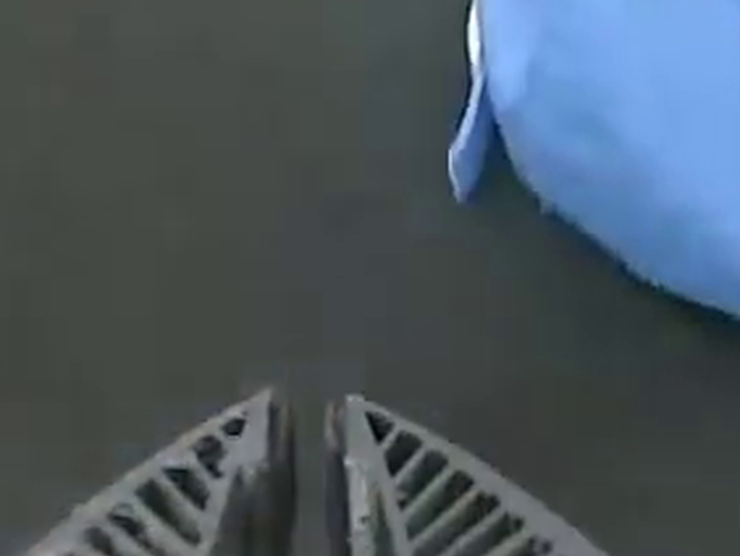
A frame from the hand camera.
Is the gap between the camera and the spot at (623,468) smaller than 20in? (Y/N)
Y
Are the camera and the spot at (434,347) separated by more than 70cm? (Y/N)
N
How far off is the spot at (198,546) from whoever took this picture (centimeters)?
10.7
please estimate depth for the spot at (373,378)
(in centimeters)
28.4
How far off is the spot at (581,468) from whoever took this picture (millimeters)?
281
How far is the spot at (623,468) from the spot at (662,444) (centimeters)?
1.2
